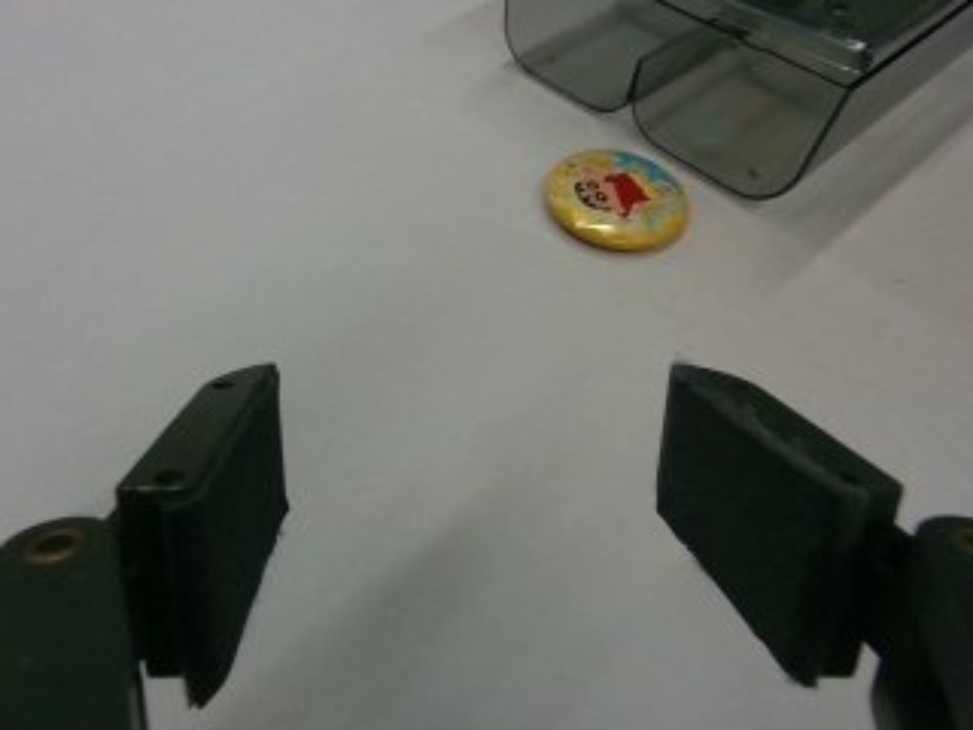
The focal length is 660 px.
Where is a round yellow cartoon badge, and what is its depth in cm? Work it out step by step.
Position in the image: (618, 202)
Endpoints: (548, 199), (685, 199)
Apparent size = 685 − 548 = 137 px
Physical size ≈ 4.2 cm
Depth = focal length × physical size ÷ apparent size = 660 × 4.2 ÷ 137 = 20.2 cm
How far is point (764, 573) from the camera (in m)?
0.08
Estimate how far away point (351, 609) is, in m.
0.14
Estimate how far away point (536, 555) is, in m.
0.14
